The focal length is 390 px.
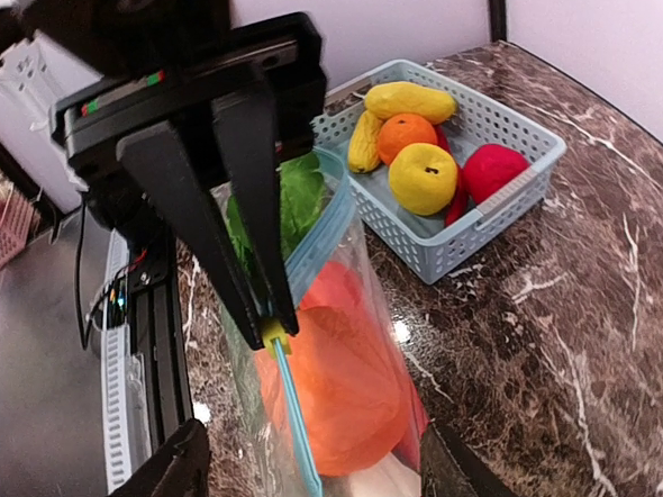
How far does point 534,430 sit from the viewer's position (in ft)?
0.890

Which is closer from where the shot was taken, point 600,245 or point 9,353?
point 600,245

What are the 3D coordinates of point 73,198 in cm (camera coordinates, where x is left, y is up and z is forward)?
(52.1, 10.1, 65.5)

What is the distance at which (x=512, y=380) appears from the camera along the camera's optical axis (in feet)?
0.994

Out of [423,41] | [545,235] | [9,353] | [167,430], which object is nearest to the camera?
[167,430]

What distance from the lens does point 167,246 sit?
50.8 cm

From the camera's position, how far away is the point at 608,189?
390 millimetres

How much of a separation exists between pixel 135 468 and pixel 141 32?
416mm

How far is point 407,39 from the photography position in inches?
26.00

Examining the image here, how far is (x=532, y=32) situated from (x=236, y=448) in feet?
2.711

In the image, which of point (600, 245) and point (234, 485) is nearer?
point (234, 485)

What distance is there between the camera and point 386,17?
0.617 metres

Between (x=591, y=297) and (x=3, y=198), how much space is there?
3.347ft

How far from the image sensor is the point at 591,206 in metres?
0.384

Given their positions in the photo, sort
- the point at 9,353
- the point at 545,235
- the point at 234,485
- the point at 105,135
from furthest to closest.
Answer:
1. the point at 9,353
2. the point at 545,235
3. the point at 234,485
4. the point at 105,135

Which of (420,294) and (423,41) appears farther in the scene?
(423,41)

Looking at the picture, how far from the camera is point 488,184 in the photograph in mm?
370

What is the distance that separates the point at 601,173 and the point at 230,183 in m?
0.486

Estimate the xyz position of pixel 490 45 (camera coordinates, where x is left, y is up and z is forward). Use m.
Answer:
(-0.323, 0.404, 0.656)

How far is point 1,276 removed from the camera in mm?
615

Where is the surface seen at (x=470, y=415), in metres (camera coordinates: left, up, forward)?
(-0.120, -0.143, 0.296)

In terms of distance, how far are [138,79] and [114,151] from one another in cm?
2.5

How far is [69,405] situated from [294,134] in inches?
18.58
